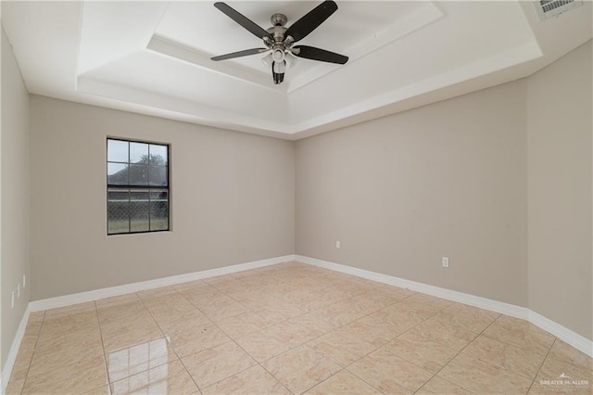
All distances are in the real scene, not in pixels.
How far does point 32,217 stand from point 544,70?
557cm

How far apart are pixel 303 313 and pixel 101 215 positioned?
2.84 meters

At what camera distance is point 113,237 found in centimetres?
373

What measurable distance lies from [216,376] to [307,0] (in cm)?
307

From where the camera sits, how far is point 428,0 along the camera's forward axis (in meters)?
2.41

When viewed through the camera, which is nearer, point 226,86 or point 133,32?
point 133,32

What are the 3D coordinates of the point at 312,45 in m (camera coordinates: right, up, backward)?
(0.18, 1.70, -3.18)

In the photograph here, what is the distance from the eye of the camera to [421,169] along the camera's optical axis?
12.5ft

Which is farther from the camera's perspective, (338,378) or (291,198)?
(291,198)

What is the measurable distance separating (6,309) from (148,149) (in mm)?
2519

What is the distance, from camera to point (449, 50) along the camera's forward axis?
283 centimetres

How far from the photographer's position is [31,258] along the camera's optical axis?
3201mm

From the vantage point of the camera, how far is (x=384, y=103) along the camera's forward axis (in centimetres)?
374

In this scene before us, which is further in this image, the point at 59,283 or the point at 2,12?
the point at 59,283

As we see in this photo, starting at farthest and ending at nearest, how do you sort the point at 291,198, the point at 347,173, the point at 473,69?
1. the point at 291,198
2. the point at 347,173
3. the point at 473,69

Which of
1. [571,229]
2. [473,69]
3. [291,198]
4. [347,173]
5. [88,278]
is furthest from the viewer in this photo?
[291,198]

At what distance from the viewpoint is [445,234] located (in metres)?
3.57

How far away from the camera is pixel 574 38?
226cm

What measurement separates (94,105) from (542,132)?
5.04 metres

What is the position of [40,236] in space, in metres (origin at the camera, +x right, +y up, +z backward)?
(-2.95, -0.45, -3.26)

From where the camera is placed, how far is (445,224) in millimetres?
3570

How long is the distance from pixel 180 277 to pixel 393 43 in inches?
164

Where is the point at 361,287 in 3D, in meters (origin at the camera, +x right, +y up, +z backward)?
(0.92, -1.27, -3.99)
